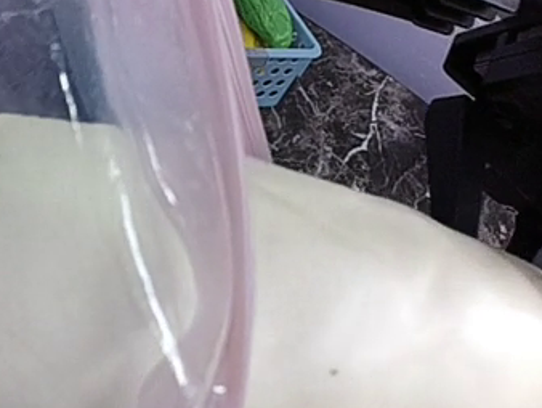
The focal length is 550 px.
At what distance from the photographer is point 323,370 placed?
0.274 ft

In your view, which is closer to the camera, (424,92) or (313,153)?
(313,153)

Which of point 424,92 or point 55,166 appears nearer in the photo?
point 55,166

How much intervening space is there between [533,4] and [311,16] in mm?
648

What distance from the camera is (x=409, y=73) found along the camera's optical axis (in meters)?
0.737

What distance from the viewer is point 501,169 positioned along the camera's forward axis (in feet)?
0.523

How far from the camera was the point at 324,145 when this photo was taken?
539 millimetres

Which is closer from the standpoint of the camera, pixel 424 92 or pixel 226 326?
pixel 226 326

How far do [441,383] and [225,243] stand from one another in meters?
0.044

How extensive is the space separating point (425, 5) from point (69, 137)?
0.077 m

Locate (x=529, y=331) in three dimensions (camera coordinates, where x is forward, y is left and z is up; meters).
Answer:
(0.095, -0.049, -0.023)

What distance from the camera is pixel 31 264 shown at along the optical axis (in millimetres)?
81

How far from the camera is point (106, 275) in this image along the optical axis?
83mm

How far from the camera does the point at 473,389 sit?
90mm

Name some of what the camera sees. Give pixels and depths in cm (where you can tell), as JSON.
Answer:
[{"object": "long white vegetable", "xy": [393, 336], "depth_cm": 8.7}, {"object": "pink zipper", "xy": [201, 159]}]

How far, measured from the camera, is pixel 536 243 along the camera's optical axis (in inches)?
6.35

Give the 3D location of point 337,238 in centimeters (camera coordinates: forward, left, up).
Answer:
(9.2, -1.1, -0.6)

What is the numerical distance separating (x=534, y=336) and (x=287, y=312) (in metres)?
0.049
